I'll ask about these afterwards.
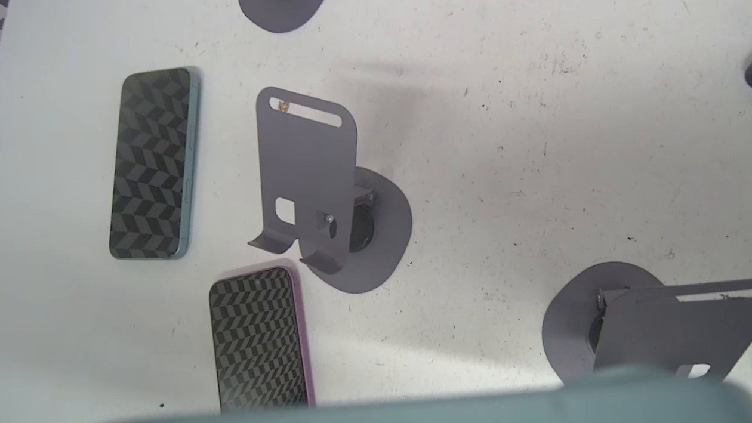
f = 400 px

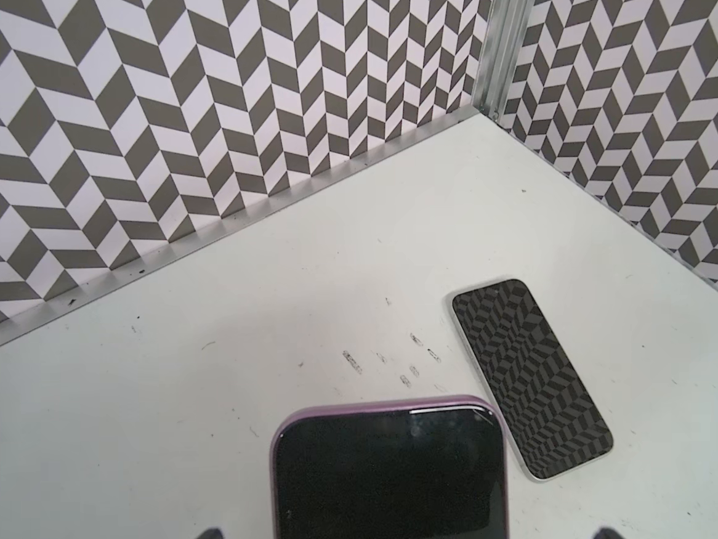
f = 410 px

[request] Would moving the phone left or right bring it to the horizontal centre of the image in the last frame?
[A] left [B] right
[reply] A
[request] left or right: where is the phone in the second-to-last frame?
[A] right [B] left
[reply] B
